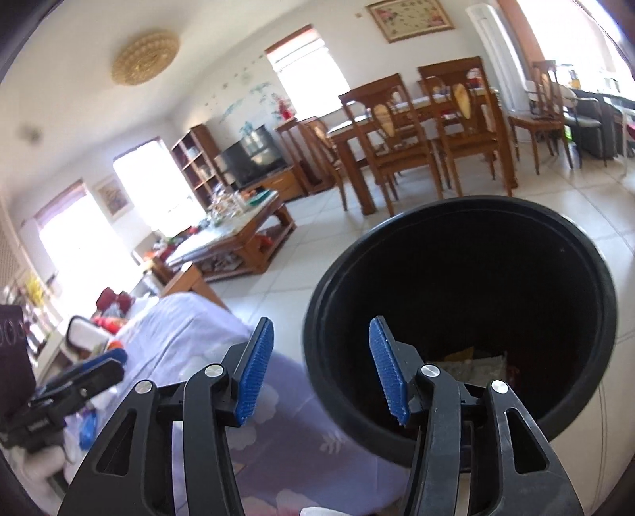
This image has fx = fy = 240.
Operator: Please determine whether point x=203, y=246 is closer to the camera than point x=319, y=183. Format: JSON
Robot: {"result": true}
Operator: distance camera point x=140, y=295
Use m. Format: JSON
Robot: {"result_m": 2.89}
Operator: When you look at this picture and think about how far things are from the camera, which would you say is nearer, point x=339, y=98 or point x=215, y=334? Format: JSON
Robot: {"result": "point x=215, y=334"}
